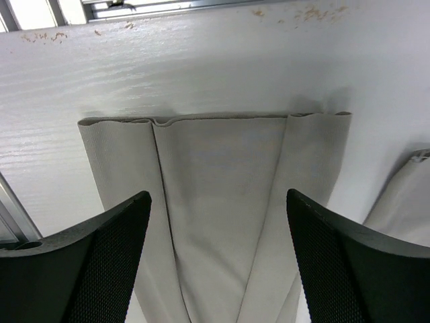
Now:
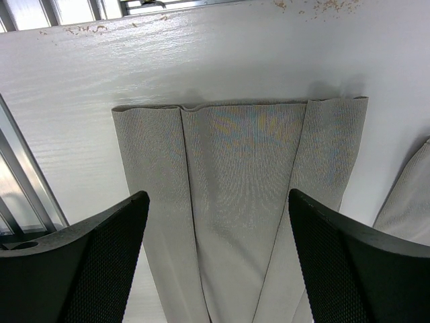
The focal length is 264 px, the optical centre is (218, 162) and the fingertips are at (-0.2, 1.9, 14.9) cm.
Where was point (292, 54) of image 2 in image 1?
[271, 67]
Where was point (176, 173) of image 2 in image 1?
[150, 187]
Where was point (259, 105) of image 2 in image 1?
[236, 119]
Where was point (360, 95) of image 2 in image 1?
[343, 111]
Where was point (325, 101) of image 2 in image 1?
[306, 117]
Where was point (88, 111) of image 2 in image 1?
[52, 123]
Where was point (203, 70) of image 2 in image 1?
[176, 82]
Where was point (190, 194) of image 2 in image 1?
[166, 207]
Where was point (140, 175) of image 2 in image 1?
[113, 188]
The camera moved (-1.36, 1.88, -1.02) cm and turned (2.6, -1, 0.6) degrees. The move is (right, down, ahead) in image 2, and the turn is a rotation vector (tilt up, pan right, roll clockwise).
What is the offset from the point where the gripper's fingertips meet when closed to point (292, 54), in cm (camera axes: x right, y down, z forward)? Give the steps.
In image 1: (271, 67)
Lens distortion: small
Corrected for the turn = (271, 67) rotated by (-2.6, 1, -0.6) degrees = (274, 79)
Disparity in y = 79 - 54 = 25 px
Pixels from centre = 79 - 162 = -83 px
Depth = (focal length * move down - pixels from centre * move ahead) / disparity = (264 * 1.88 - (-83) * (-1.02)) / 25 = (496.32 - 84.66) / 25 = 411.66 / 25 = 16.5 cm
Right of the camera = (x - centre x) * depth / focal length = (292 - 218) * 16.5 / 264 = 4.6 cm
Down from the camera = (y - centre y) * depth / focal length = (54 - 162) * 16.5 / 264 = -6.8 cm
Offset = (right, down, depth) - fingertips = (4.6, -6.8, 16.5) - (-0.2, 1.9, 14.9) = (4.8, -8.7, 1.6) cm
Would closing now pinch that exact spot? no
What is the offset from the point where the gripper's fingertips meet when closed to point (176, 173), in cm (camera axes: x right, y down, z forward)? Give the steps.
In image 1: (150, 187)
Lens distortion: small
Corrected for the turn = (150, 187) rotated by (-2.6, 1, -0.6) degrees = (155, 200)
Disparity in y = 200 - 173 = 27 px
Pixels from centre = 200 - 162 = 38 px
Depth = (focal length * move down - pixels from centre * move ahead) / disparity = (264 * 1.88 - 38 * (-1.02)) / 27 = (496.32 - (-38.76)) / 27 = 535.08 / 27 = 19.8 cm
Right of the camera = (x - centre x) * depth / focal length = (176 - 218) * 19.8 / 264 = -3.1 cm
Down from the camera = (y - centre y) * depth / focal length = (173 - 162) * 19.8 / 264 = 0.8 cm
Offset = (right, down, depth) - fingertips = (-3.1, 0.8, 19.8) - (-0.2, 1.9, 14.9) = (-2.9, -1.1, 4.9) cm
Would closing now pinch that exact spot? no
